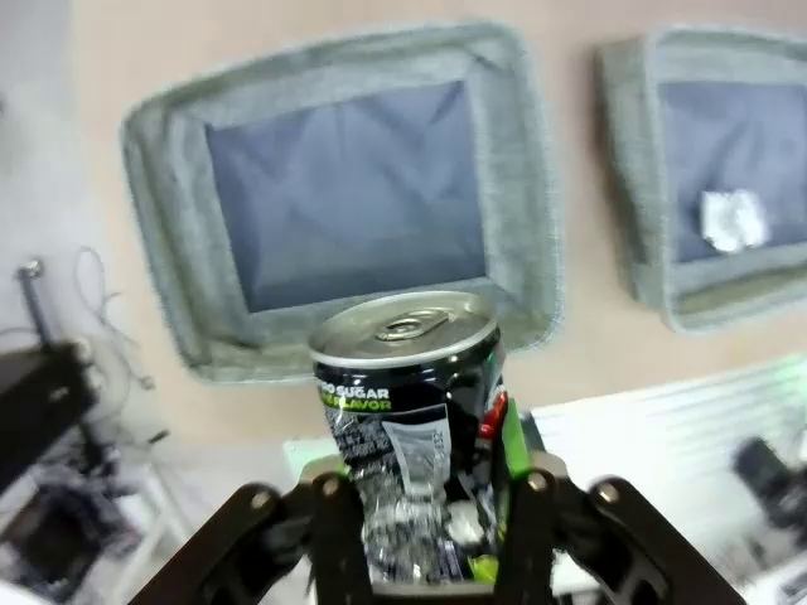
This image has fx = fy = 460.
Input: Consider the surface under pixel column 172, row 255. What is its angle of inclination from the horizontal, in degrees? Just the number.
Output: 85
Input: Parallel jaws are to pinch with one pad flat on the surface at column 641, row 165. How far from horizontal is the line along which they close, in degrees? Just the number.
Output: 10
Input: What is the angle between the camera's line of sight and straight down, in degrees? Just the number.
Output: 19
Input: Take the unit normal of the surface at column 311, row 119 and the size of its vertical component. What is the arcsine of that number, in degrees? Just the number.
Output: 87
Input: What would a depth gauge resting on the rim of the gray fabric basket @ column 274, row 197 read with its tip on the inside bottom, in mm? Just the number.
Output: 70
